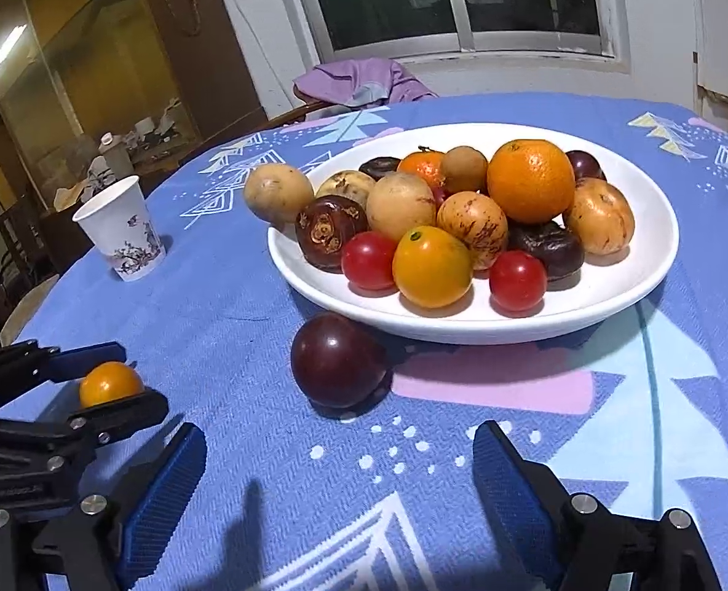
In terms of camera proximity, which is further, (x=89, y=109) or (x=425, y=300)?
(x=89, y=109)

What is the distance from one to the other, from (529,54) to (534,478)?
1.41 m

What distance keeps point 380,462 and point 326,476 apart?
2.3cm

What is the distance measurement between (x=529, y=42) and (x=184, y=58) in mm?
1174

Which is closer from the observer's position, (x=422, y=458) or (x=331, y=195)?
(x=422, y=458)

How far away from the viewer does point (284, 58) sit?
1.21 m

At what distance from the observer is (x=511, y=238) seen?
0.18 metres

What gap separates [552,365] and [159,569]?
0.645 feet

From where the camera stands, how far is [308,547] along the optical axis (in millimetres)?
117

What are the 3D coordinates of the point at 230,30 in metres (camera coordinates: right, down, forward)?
(-0.479, -1.021, 1.112)

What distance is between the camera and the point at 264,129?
1049mm

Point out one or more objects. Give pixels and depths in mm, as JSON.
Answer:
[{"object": "white oval bowl", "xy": [646, 249], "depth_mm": 167}, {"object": "dark purple plum", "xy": [337, 360], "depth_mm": 143}]

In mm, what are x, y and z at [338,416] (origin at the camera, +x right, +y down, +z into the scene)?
(-11, 53, 160)

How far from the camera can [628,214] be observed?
0.540 ft

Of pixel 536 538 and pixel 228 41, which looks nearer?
pixel 536 538

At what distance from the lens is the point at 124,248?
29.0cm

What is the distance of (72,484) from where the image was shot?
98 millimetres

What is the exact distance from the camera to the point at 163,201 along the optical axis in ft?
1.53
